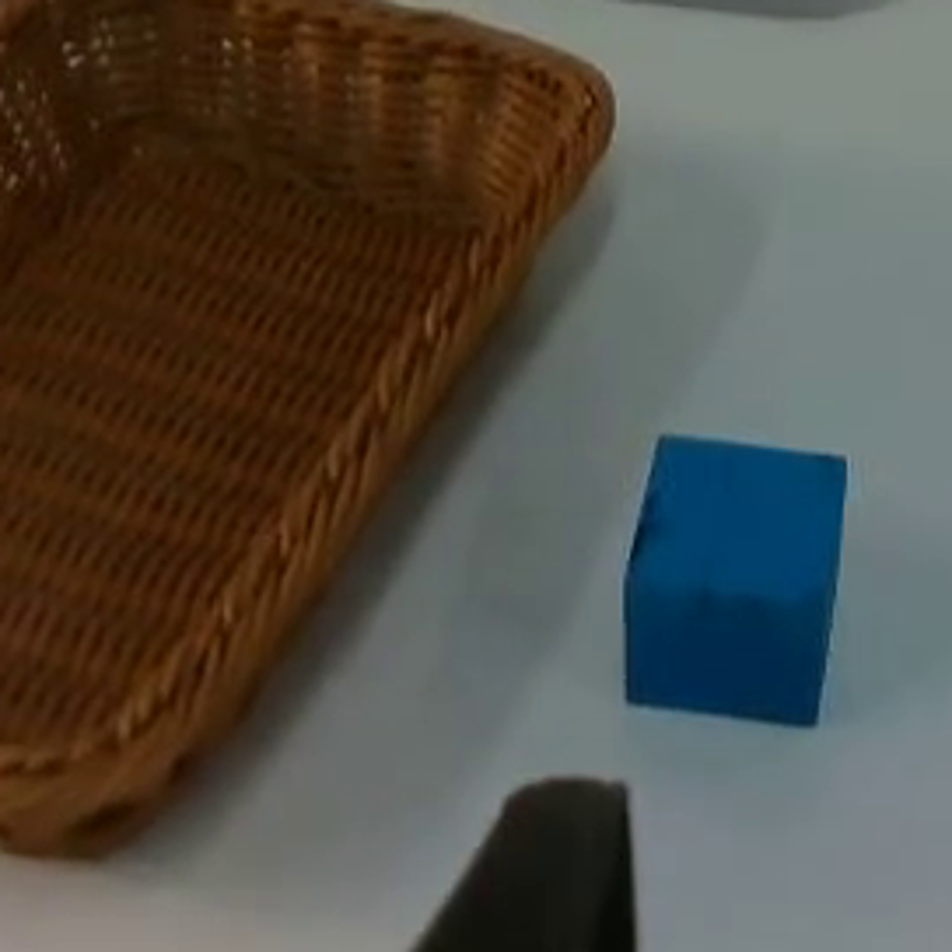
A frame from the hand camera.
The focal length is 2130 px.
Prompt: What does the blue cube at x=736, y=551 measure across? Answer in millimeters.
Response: 50 millimeters.

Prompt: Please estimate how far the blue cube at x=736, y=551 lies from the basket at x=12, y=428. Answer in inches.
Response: 8.5 inches.

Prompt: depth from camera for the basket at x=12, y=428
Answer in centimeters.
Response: 59.0 centimeters.

